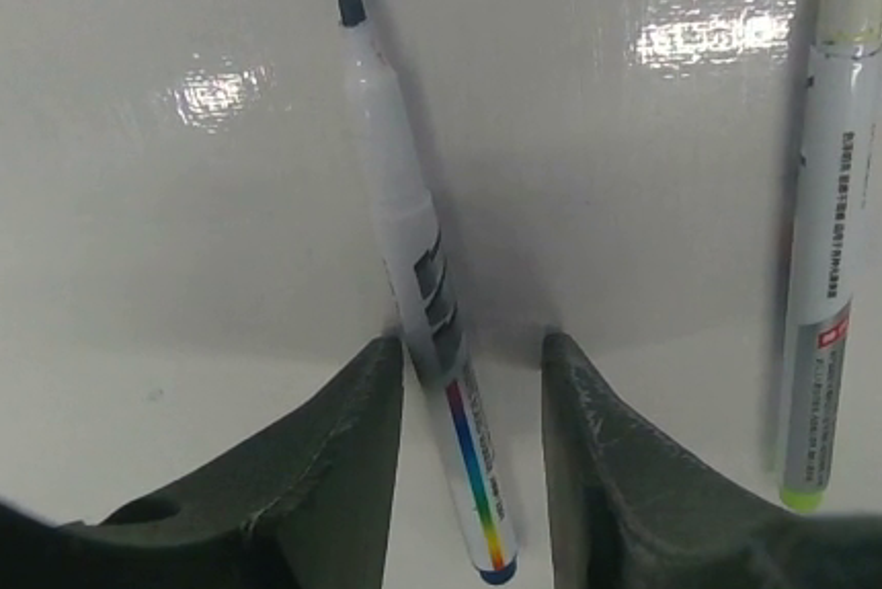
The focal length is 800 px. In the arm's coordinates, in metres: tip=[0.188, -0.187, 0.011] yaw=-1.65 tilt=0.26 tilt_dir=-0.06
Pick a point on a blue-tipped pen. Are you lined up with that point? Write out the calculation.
Blue-tipped pen: pixel (419, 271)
Going straight down, the gripper lands at: (471, 350)
Offset right in the image ≈ -0.008 m
Offset up in the image ≈ 0.021 m
Image right, in the arm's axes = (cos(yaw), sin(yaw)) = (cos(-1.65), sin(-1.65)) = (-0.079, -0.997)
Image up, in the arm's axes = (-sin(yaw), cos(yaw)) = (0.997, -0.079)
Move = offset right × image right + offset up × image up = -0.008 × (-0.079, -0.997) + 0.021 × (0.997, -0.079) = (0.022, 0.006) m
Goal = tip + move = (0.188, -0.187) + (0.022, 0.006) = (0.210, -0.181) m
Length of the move = √(0.022² + 0.006²) = 0.023 m
Lined up (within 0.02 m)? 0.023 ≥ 0.02, so no
